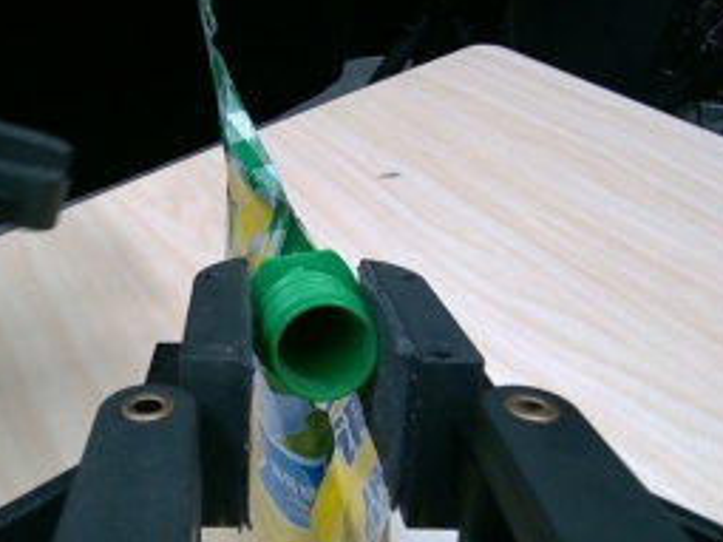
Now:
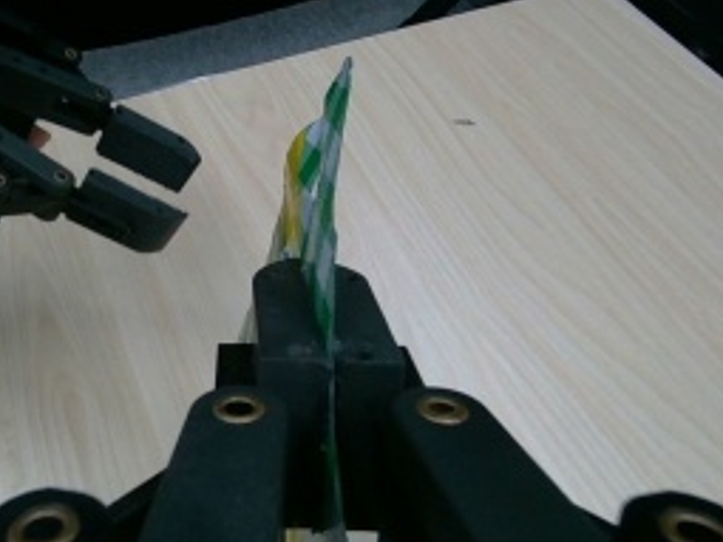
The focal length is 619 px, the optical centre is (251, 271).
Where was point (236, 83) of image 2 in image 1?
[157, 183]
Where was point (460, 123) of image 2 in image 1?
[386, 177]
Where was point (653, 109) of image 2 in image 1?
[568, 131]
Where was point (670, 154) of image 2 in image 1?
[597, 166]
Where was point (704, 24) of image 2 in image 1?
hidden
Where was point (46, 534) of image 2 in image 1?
on the gripper
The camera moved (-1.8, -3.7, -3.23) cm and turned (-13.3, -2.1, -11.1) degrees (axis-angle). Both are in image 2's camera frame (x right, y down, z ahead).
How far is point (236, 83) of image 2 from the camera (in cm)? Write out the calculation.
Match in image 1: (157, 183)
Lens distortion: small
Corrected for the turn = (157, 183) rotated by (13.3, 2.1, 11.1) degrees = (209, 14)
Shift in y = 14 - 83 = -69 px
Pixels from centre = 14 - 271 = -257 px
Depth = (focal length * move down - pixels from centre * move ahead) / shift = (619 * (-3.7) - (-257) * (-3.23)) / (-69) = (-2290.3 - 830.11) / (-69) = -3120.41 / (-69) = 45.2 cm
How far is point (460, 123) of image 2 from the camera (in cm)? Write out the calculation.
Match in image 1: (386, 177)
Lens distortion: small
Corrected for the turn = (386, 177) rotated by (13.3, 2.1, 11.1) degrees = (450, 54)
Shift in y = 54 - 123 = -69 px
Pixels from centre = 54 - 271 = -217 px
Depth = (focal length * move down - pixels from centre * move ahead) / shift = (619 * (-3.7) - (-217) * (-3.23)) / (-69) = (-2290.3 - 700.91) / (-69) = -2991.21 / (-69) = 43.4 cm
